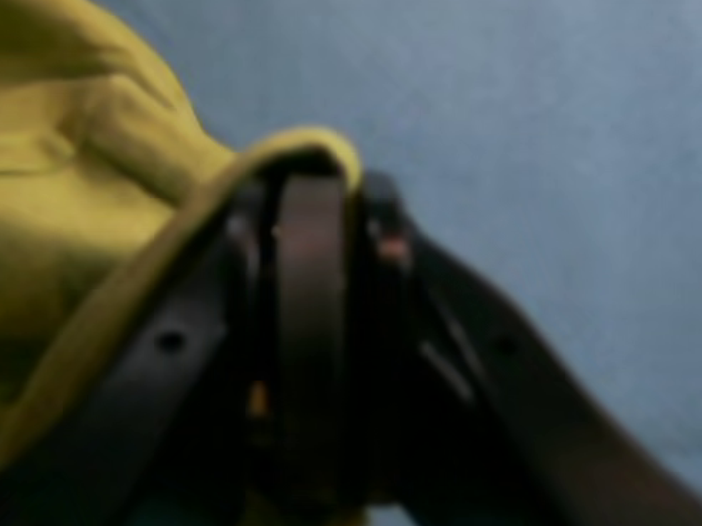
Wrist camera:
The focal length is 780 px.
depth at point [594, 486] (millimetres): 63
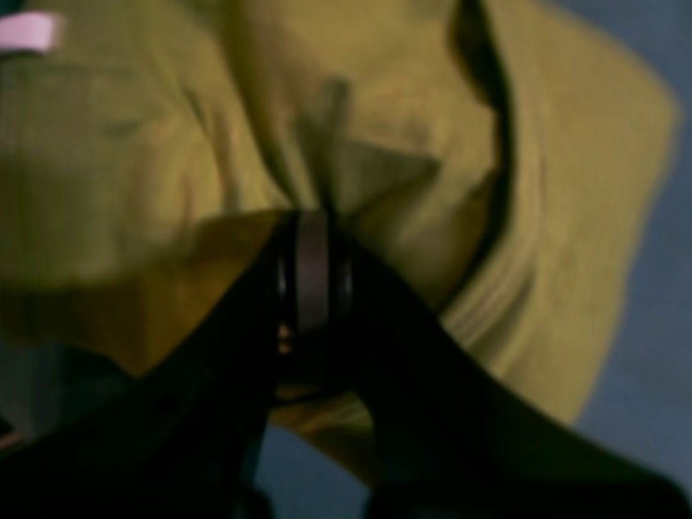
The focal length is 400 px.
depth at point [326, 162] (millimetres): 115
